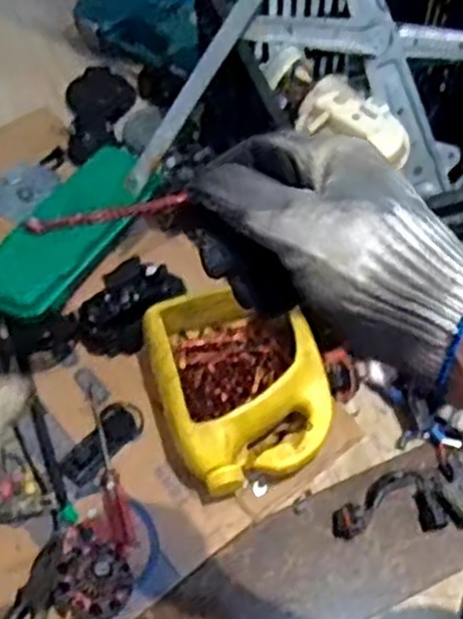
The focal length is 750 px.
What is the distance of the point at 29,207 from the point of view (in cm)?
107.7

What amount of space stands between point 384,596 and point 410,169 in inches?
19.83

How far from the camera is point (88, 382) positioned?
3.034 feet

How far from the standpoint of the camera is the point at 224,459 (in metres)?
0.777

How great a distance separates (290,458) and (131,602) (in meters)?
0.220

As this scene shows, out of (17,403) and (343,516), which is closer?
(17,403)

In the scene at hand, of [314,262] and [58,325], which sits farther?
[58,325]

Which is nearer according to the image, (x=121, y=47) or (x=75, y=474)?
(x=75, y=474)

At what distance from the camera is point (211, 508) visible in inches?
32.11

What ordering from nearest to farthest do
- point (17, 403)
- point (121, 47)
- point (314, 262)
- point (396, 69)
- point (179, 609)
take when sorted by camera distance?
point (314, 262) → point (17, 403) → point (179, 609) → point (396, 69) → point (121, 47)

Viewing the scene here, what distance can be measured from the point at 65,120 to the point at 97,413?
0.498 meters

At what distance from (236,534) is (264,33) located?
21.20 inches

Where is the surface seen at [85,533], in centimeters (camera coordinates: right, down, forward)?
(-15.3, 23.9, 80.5)

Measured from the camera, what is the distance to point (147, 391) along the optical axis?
893 mm

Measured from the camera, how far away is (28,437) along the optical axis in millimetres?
885

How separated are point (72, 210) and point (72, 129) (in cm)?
19.6

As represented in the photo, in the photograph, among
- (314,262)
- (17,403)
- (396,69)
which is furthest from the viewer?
(396,69)

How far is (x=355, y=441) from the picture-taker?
88.1cm

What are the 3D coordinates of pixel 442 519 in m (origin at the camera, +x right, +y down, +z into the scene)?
(0.237, 0.237, 0.809)

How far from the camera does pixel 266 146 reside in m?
0.338

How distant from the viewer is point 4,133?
116.7cm

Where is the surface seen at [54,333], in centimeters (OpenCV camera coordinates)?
(-20.5, 3.1, 91.9)

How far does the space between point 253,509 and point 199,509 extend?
0.060m
